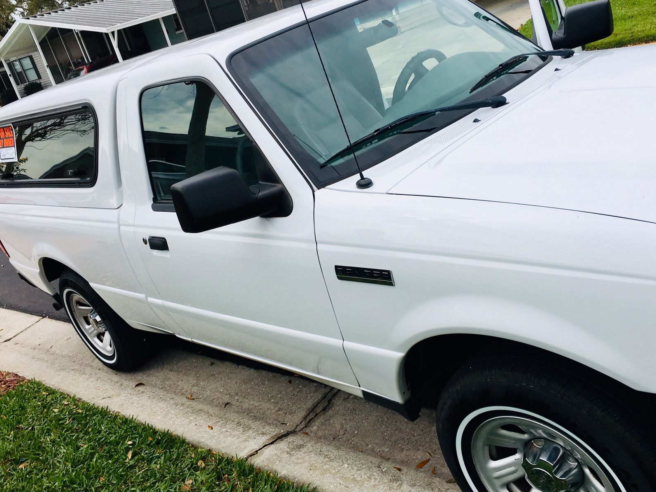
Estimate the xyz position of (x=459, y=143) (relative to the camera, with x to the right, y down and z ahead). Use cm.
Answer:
(49, -39, 239)

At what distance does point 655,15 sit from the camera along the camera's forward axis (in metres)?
9.81

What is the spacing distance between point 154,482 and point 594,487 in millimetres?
2171

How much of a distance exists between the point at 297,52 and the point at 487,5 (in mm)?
19477

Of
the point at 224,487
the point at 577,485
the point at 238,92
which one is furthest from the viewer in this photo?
the point at 224,487

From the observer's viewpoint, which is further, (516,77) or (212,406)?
(212,406)

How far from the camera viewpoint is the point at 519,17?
14.8 meters

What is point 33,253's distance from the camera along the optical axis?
14.6 feet

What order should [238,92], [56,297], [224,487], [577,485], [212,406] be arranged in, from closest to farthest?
[577,485] < [238,92] < [224,487] < [212,406] < [56,297]

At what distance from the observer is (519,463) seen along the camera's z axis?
2.28 meters

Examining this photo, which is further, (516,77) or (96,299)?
(96,299)

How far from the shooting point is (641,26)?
922 cm

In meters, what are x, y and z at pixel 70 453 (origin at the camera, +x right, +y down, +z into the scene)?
(-1.45, 1.17, 3.69)

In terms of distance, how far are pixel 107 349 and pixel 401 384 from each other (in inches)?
112

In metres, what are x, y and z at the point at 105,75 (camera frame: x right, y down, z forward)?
(-1.27, -0.97, 3.69)

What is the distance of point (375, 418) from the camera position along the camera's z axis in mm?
3436

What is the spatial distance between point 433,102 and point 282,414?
1.95 metres

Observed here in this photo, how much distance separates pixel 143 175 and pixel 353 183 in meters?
1.38

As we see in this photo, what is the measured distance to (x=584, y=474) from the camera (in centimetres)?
208

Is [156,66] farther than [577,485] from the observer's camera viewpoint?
Yes

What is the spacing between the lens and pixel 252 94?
2.63 meters

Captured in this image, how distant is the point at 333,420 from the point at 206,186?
69.2 inches

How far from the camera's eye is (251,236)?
8.75ft
